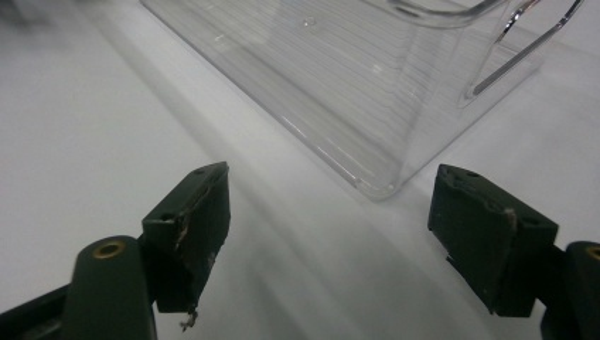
> At which pixel can you see the tray, and how far away, in inches?
368,78, 7.0 in
